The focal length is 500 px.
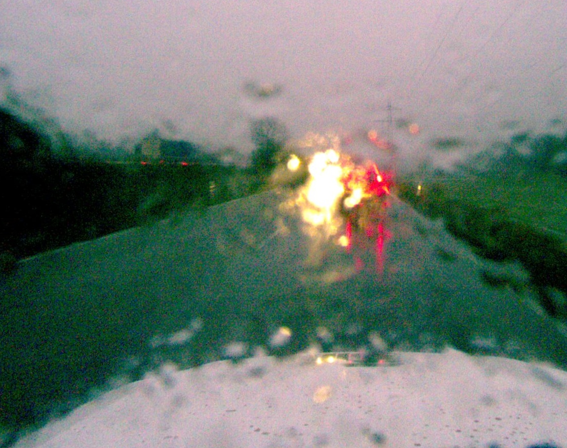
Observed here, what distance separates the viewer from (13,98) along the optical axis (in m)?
15.8

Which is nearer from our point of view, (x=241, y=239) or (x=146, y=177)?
(x=241, y=239)

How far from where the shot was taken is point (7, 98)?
1577cm

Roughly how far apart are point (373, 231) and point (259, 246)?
8013 millimetres

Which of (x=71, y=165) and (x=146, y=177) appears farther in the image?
(x=146, y=177)

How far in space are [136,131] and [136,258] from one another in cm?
6109

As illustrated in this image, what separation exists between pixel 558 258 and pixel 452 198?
11175 mm

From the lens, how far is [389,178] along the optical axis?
16.9m

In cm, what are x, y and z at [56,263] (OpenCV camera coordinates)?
(-373, 59, 915)

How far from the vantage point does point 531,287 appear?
19.8ft

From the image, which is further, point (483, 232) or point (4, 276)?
point (483, 232)

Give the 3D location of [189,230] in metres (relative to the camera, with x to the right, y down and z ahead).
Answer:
(-2.23, 0.10, 12.97)

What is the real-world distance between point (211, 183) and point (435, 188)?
1029cm

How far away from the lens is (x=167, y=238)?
38.2ft

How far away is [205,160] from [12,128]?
876 cm

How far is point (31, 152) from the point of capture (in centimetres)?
1624

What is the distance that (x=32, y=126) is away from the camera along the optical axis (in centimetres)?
1816

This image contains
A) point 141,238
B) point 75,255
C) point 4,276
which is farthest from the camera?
point 141,238

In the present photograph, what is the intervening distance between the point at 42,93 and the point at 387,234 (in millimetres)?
12938

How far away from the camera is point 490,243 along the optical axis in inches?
346

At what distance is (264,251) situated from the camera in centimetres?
957

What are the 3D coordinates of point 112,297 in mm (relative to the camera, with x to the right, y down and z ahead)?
(-2028, 851, 6612)

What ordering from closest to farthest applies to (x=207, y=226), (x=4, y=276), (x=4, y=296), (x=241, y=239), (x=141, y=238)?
1. (x=4, y=296)
2. (x=4, y=276)
3. (x=241, y=239)
4. (x=141, y=238)
5. (x=207, y=226)
